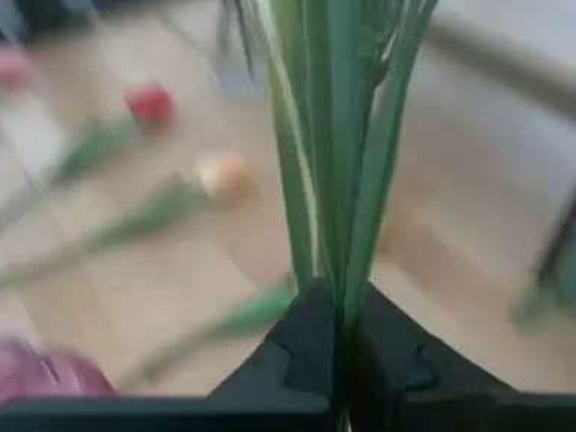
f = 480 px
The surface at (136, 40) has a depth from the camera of 63.0 cm.
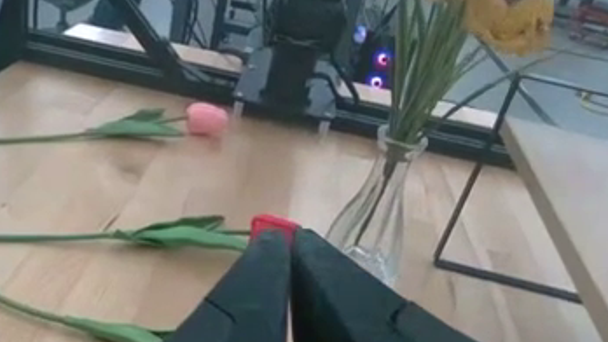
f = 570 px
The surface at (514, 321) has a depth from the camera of 47.4 cm.
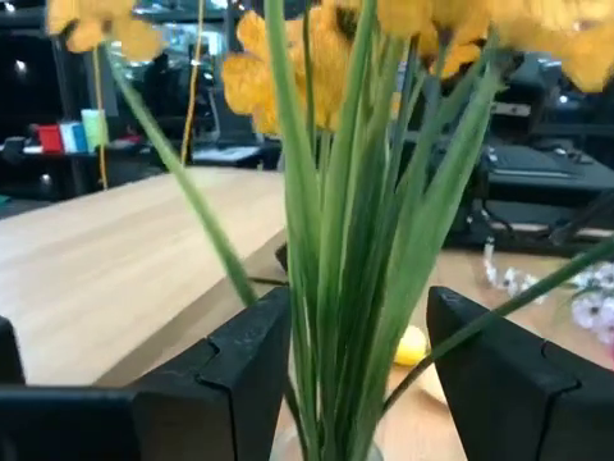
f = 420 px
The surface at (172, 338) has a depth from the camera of 16.2 cm.
